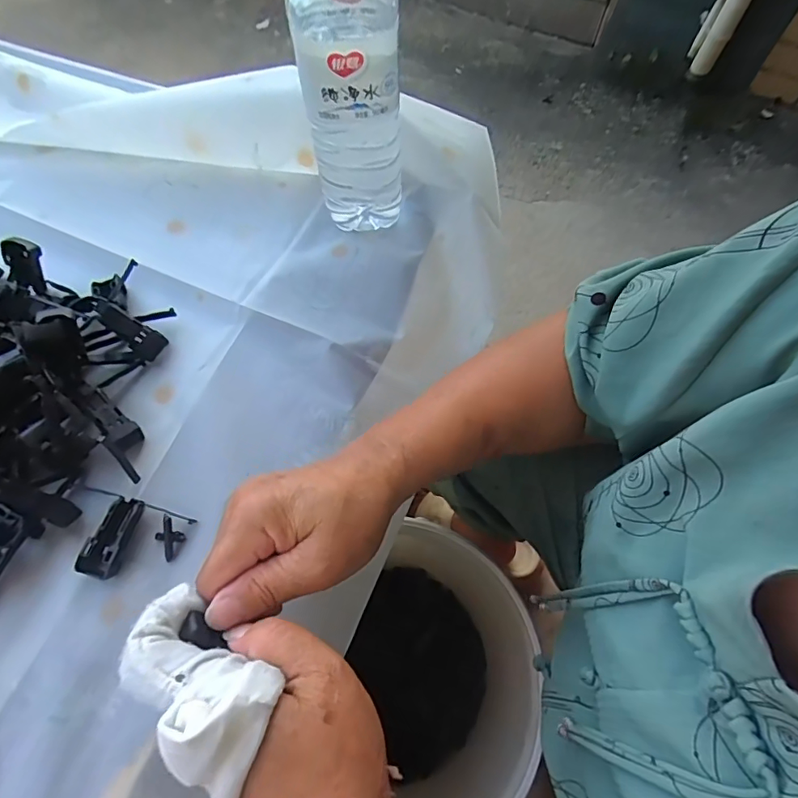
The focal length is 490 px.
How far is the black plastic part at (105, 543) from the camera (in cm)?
29.8
